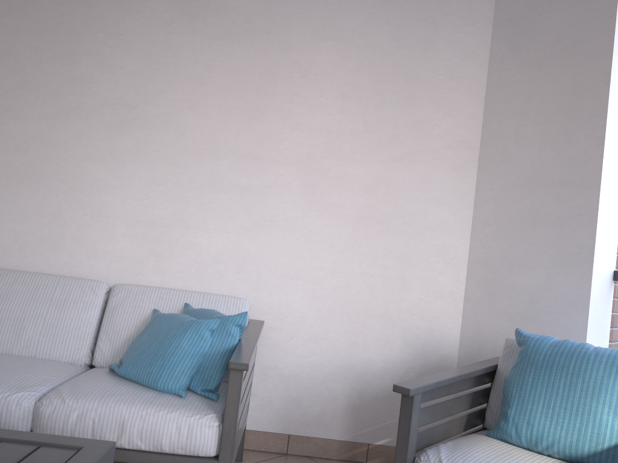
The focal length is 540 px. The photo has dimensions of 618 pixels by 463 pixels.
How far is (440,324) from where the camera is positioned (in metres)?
2.72

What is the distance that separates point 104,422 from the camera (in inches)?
73.0

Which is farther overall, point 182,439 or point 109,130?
point 109,130

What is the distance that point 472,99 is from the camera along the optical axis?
278cm

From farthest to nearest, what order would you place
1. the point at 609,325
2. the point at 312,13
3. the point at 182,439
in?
1. the point at 312,13
2. the point at 609,325
3. the point at 182,439

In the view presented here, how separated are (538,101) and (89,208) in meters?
2.28

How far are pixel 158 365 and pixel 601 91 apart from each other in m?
2.23

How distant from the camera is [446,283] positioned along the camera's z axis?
273cm

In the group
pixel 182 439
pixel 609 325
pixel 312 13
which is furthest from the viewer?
pixel 312 13

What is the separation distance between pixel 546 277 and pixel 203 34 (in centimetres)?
207

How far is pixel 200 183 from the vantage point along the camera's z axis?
2726 mm

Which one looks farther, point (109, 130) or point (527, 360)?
point (109, 130)

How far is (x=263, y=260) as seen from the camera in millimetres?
2715

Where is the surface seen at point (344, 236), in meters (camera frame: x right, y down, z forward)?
(0.18, 0.03, 2.73)

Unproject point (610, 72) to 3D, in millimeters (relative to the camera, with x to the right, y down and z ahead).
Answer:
(1340, -710, 2380)

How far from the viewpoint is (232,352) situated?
7.02ft

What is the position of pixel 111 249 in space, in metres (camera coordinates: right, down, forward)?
(-0.99, 0.09, 2.70)

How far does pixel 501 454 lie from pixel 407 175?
56.2 inches

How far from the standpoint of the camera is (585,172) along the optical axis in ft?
7.88

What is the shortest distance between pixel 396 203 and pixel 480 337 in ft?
2.57

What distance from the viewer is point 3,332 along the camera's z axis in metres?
2.36

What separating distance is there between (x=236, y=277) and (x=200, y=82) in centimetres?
101

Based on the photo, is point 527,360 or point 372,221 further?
point 372,221
